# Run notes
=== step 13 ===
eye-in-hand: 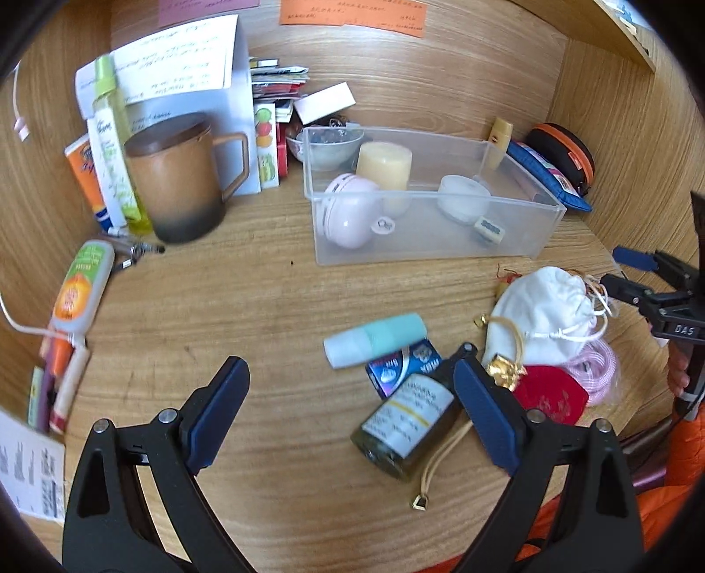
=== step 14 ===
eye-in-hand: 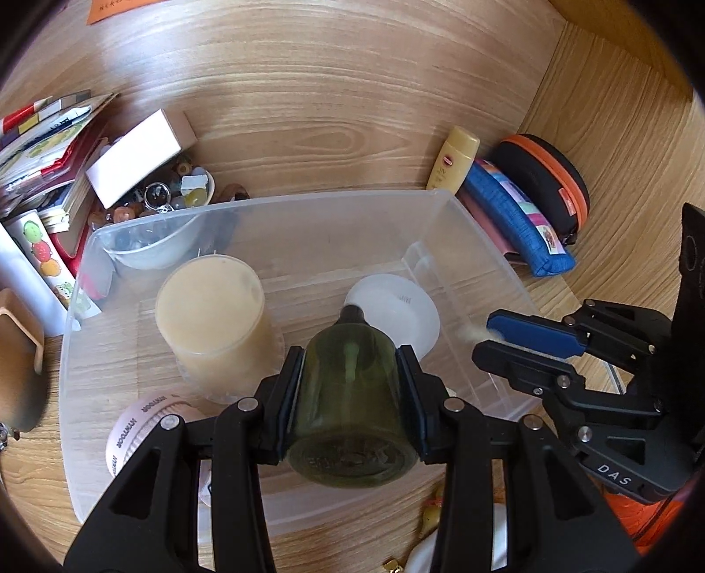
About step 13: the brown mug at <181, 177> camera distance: 18.8 centimeters
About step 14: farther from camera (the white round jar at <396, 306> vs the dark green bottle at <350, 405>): the white round jar
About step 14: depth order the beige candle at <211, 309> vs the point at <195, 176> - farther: the point at <195, 176>
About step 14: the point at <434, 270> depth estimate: 22.4 centimeters
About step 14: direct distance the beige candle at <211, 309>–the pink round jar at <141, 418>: 5.9 centimeters
